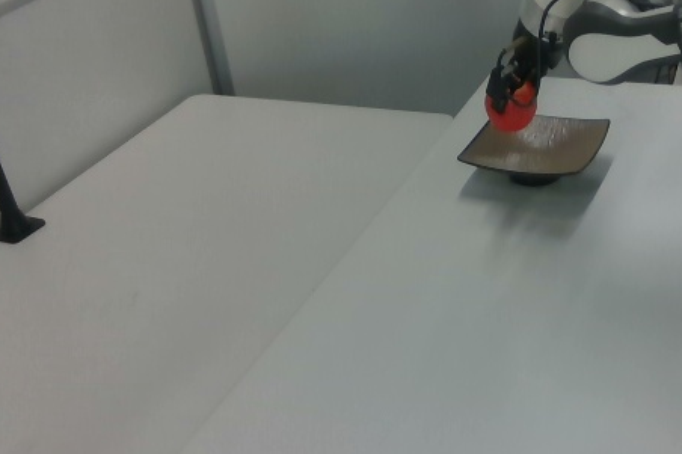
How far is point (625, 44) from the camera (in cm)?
106.6
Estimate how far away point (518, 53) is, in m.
1.28
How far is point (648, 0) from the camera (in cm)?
109.8
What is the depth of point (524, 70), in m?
1.31
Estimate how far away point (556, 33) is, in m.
1.21
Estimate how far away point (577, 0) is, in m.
1.17
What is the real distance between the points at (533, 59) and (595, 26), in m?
0.21
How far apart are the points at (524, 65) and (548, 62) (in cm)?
3.5
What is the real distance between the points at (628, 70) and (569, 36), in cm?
8.1
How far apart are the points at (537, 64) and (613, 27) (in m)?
0.23
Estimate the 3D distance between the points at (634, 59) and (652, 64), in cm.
2.2
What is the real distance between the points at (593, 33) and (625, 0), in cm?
5.9
